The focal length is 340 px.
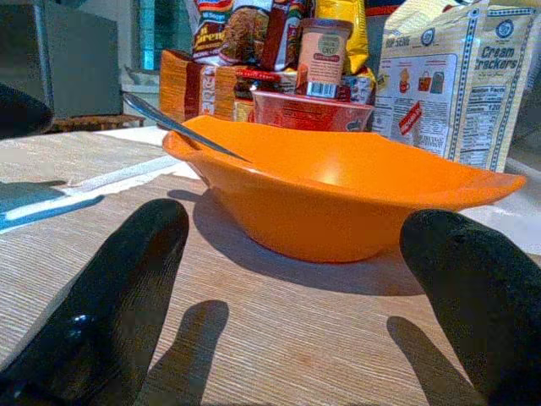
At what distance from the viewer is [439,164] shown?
0.737 ft

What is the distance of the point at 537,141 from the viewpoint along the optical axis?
0.405 m

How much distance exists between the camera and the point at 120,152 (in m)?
0.371

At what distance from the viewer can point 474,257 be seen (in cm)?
7.2

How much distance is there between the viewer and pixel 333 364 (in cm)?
11.6

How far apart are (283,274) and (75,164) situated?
0.244 metres

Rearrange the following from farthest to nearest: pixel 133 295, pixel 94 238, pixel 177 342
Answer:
pixel 94 238 > pixel 177 342 > pixel 133 295

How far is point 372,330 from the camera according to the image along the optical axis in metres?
0.135

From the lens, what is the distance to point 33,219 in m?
0.196

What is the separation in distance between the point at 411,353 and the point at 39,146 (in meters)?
0.389

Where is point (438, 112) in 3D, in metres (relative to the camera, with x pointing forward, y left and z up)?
(0.324, -0.160, 0.083)

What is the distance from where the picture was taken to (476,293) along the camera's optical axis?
0.071 metres

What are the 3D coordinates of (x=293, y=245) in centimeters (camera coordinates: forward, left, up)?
(16.5, -1.1, -2.3)

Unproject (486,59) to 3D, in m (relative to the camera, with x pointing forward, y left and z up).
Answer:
(0.300, -0.190, 0.123)

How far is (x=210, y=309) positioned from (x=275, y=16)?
16.30 inches

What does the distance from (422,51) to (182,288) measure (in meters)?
0.321

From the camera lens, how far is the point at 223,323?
12.9cm

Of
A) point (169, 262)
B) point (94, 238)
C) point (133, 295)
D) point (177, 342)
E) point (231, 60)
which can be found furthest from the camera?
point (231, 60)

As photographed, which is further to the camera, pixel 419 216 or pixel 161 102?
pixel 161 102

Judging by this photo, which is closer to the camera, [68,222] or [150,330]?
[150,330]

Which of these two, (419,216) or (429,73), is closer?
(419,216)

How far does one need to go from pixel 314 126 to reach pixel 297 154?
2.02 inches

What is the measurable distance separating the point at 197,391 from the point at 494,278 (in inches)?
3.32
